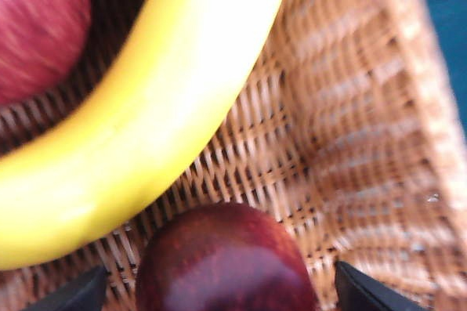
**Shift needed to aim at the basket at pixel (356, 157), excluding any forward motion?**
I'd say 52 millimeters to the right and 33 millimeters up.

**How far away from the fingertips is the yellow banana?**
About 56 millimeters.

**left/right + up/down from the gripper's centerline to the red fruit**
Move 57 millimeters to the left and 74 millimeters up to align with the red fruit.

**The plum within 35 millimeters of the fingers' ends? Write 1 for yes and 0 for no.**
1

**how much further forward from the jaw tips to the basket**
It's 31 millimeters.

